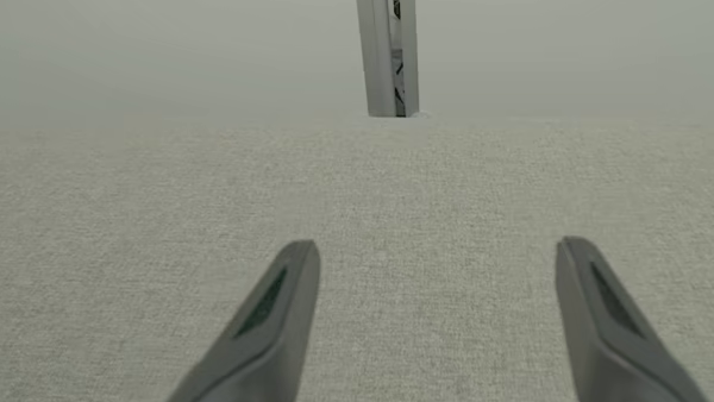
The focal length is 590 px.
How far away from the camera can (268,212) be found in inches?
12.87

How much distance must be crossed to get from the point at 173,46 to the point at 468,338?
2.042 ft

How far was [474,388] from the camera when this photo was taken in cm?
21.3

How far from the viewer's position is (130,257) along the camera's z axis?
0.30 meters

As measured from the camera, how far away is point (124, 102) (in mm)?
790

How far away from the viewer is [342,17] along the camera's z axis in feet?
2.28

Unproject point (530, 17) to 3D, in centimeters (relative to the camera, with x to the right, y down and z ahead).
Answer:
(20.0, -21.4, 66.3)

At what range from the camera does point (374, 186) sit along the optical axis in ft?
1.13

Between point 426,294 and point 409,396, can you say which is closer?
point 409,396

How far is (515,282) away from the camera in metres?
0.26

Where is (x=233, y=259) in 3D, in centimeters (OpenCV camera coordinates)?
(-5.8, 2.8, 29.0)

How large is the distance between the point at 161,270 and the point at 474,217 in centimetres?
15.6

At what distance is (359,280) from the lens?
269 millimetres

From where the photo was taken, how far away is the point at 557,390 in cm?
20.9

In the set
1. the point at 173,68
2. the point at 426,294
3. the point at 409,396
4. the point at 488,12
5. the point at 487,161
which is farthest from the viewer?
the point at 173,68

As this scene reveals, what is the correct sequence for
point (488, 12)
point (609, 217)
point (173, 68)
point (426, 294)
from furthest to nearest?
point (173, 68) > point (488, 12) > point (609, 217) > point (426, 294)

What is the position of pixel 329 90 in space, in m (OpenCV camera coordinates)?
(-0.034, -0.138, 0.746)

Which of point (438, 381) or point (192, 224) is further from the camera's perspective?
point (192, 224)

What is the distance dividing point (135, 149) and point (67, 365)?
0.683 feet

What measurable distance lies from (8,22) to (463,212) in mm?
682

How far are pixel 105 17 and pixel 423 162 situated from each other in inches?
20.92

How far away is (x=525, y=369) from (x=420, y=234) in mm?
97

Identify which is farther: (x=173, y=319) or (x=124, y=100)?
(x=124, y=100)
